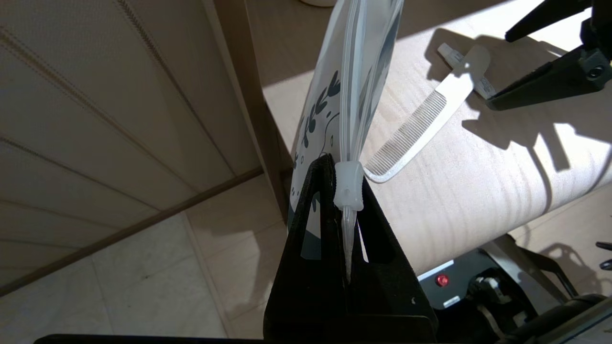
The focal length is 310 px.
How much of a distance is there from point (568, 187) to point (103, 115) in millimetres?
615

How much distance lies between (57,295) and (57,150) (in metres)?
0.700

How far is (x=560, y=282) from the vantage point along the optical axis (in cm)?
76.7

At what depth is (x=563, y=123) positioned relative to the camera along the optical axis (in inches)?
11.42

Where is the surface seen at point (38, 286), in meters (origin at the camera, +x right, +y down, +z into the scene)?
(-0.832, 0.343, 0.964)

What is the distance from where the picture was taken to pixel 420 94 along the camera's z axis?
0.294 metres

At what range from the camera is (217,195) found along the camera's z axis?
104.5 cm

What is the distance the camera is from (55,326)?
3.082ft

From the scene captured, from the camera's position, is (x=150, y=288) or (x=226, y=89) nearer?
(x=226, y=89)

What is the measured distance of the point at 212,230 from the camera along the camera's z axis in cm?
101.8

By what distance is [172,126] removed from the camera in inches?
24.11

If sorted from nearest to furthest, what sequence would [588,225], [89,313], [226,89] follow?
[226,89] → [89,313] → [588,225]

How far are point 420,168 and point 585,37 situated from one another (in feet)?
0.451

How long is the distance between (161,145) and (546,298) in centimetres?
93.7

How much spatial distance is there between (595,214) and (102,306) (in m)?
1.659

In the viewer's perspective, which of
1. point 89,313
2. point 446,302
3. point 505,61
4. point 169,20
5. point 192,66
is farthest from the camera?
point 89,313

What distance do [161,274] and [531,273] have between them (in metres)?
1.032

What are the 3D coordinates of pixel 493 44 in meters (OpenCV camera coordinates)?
(0.190, -0.134, 0.314)

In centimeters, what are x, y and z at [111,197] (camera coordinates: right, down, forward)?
(-47.0, 5.1, 74.7)

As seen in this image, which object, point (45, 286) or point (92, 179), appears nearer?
point (92, 179)

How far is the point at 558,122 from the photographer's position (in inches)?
11.44

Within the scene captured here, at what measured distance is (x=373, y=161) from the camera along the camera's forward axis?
275 mm

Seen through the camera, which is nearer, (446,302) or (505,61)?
(505,61)
